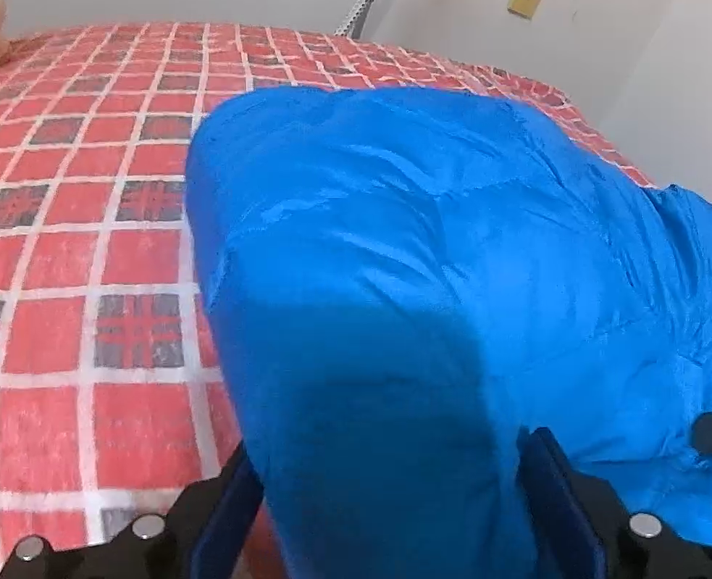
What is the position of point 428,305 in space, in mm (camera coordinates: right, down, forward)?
(19, 4, 117)

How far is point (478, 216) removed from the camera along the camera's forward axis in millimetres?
142

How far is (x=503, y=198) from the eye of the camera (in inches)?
5.89

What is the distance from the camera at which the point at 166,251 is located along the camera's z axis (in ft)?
0.724

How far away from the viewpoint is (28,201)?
0.220m

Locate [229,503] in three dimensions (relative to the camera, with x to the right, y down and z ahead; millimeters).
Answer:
(-27, 43, 82)

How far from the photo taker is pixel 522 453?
0.103 m

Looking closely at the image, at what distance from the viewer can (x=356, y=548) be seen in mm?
80

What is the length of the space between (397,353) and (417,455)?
2.5cm

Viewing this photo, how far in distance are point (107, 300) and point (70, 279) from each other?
2.7 centimetres

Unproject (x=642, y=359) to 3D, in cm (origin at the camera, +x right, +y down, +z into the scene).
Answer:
(10.2, 2.3, 13.5)

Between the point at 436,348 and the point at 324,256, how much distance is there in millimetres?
38

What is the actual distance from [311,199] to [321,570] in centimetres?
9.8

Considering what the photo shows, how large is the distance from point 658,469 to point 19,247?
30.9 centimetres

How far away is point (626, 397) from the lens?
4.99 inches

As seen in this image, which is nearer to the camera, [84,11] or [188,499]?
[188,499]

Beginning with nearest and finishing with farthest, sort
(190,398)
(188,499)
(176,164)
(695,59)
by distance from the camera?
(188,499) → (190,398) → (176,164) → (695,59)

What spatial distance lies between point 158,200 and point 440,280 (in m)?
0.197

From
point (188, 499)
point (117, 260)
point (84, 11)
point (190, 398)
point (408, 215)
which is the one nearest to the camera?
point (188, 499)

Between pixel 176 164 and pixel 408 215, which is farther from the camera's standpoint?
pixel 176 164

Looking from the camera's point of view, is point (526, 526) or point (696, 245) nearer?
point (526, 526)

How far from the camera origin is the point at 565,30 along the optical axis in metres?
1.060

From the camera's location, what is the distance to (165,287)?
0.204m
